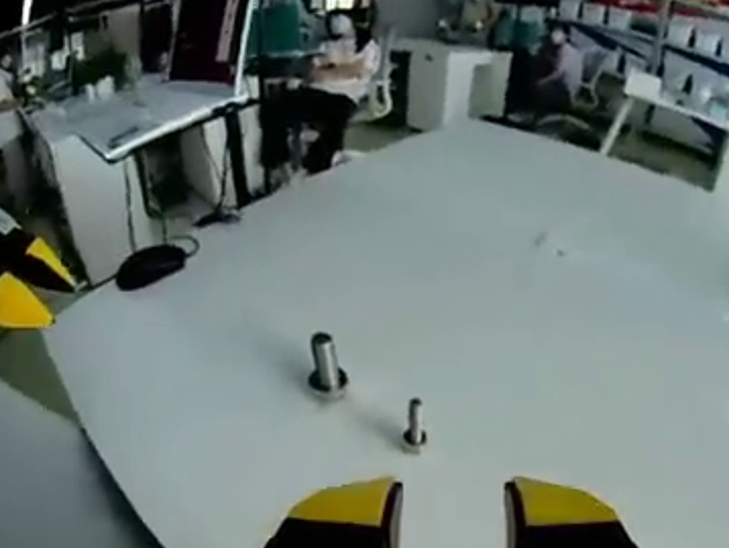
The camera depth at the point at 145,225 is 1.984 meters.
Between the point at 82,312 and the point at 339,96, the one that lies farther from the camera is the point at 339,96.
The range from the camera to the point at 660,343 is 0.399 meters.
The straight-line distance between the point at 82,312 and the point at 145,225 is 1.680 meters.
The estimated depth of the point at 147,306 from the camera is 0.502 meters.
Seen from the camera, the point at 222,37 lies at a depth of 0.658 meters.
From the viewpoint of this photo, the point at 723,74 is 3.197 meters away.
